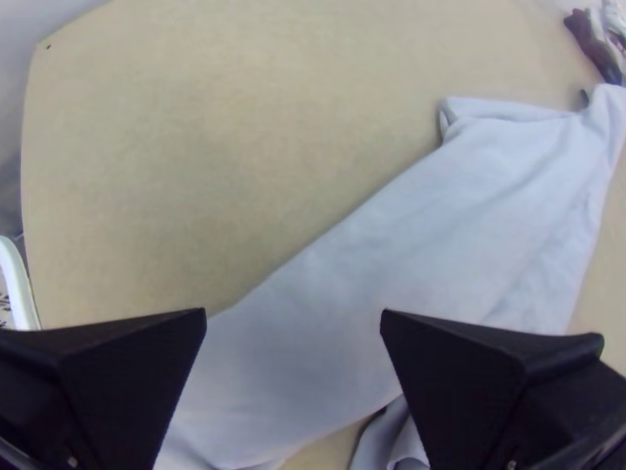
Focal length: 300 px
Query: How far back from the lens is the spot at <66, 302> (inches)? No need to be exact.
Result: 6 inches
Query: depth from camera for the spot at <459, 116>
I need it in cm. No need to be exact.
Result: 22 centimeters
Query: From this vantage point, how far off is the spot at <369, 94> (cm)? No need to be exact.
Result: 21 centimeters
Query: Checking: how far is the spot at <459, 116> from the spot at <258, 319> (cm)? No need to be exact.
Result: 22 centimeters
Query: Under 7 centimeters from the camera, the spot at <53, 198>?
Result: nope
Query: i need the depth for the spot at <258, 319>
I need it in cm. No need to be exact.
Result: 17 centimeters
